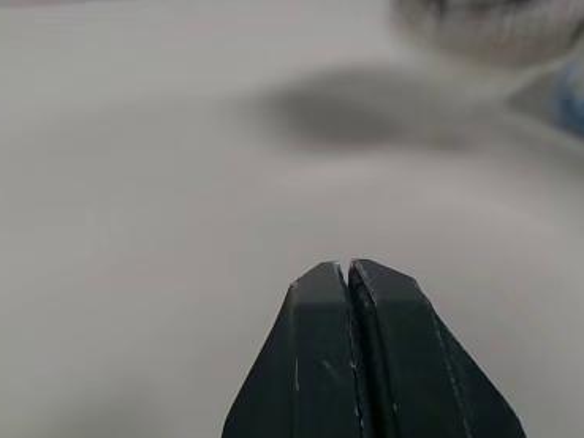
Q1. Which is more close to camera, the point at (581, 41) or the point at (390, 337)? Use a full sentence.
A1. Weighing the point at (581, 41) against the point at (390, 337) for camera distance, the nearer is the point at (390, 337).

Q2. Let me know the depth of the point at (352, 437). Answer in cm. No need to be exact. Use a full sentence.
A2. The scene depth at the point at (352, 437) is 6 centimetres.

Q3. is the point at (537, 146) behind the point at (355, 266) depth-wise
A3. Yes

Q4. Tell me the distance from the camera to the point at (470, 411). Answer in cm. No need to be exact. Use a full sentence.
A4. The range from the camera to the point at (470, 411) is 6 centimetres.

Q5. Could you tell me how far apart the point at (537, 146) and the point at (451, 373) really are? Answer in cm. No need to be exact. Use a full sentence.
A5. The real-world distance between the point at (537, 146) and the point at (451, 373) is approximately 32 centimetres.

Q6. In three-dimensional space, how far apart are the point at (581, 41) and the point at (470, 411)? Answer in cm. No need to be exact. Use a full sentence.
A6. Going straight from the point at (581, 41) to the point at (470, 411) covers 23 centimetres.

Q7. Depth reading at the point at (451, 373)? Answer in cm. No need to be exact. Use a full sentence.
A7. Measured from the camera, the point at (451, 373) is 7 centimetres away.

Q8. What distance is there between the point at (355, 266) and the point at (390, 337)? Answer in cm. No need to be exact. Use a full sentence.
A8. The point at (390, 337) lies at a distance from the point at (355, 266) of about 2 centimetres.

